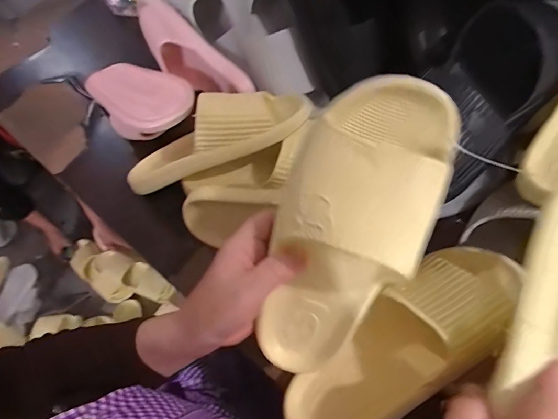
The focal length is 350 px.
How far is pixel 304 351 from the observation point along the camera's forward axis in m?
0.302

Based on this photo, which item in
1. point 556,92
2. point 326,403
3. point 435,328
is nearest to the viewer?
point 435,328

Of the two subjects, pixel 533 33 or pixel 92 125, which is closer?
pixel 533 33

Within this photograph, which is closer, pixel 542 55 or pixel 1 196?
pixel 542 55

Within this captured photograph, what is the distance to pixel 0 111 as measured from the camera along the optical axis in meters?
0.585

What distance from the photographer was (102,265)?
3.902 ft

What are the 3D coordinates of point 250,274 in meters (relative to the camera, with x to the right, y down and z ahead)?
(-0.021, 0.048, 0.264)

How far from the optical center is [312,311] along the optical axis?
29.1cm

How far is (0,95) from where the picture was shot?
590mm

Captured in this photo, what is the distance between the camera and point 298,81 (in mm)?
477

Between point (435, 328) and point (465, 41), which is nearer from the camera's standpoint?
point (435, 328)

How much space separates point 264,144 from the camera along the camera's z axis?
392 millimetres

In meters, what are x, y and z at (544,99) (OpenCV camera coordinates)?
(0.274, -0.114, 0.365)

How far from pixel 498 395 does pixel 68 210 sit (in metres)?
1.546

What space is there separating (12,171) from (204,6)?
118.4cm

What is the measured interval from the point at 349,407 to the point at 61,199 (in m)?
1.431

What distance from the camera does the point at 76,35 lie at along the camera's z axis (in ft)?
2.105

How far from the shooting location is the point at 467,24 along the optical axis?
363 millimetres

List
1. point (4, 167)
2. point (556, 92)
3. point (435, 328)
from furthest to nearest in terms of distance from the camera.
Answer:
point (4, 167) > point (556, 92) > point (435, 328)

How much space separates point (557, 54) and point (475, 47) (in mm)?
72

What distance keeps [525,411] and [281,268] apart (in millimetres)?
172

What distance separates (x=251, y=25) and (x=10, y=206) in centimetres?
135.5

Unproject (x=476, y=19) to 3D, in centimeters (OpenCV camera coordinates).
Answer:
(20.0, -19.2, 35.7)
